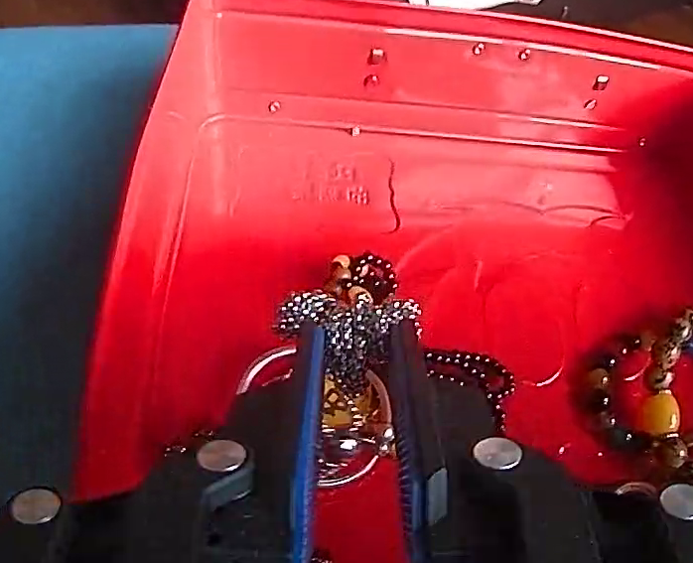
How much distance separates the camera from pixel (346, 237)? Tell me briefly. From where the picture was taken, pixel (346, 237) is about 225 mm away.
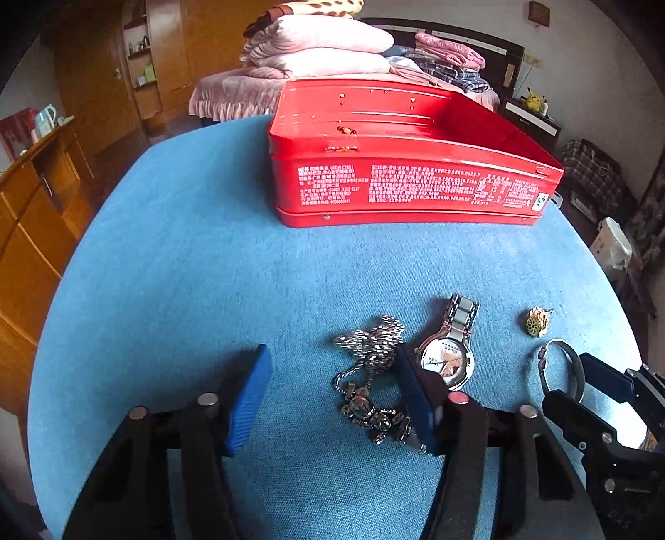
How much distance separates the camera from pixel (442, 79)? Tell me briefly. From where the picture was taken, pixel (442, 79) is about 1111 mm away.
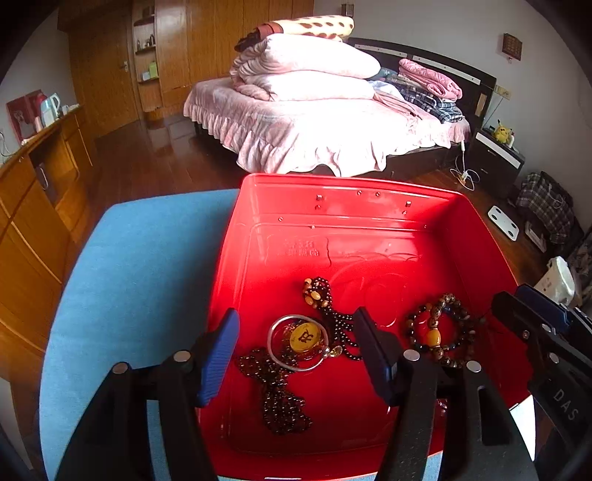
How much distance separates the camera from pixel (301, 396)? Tell me briefly. From where the picture was taken, pixel (301, 396) is about 131 mm away.
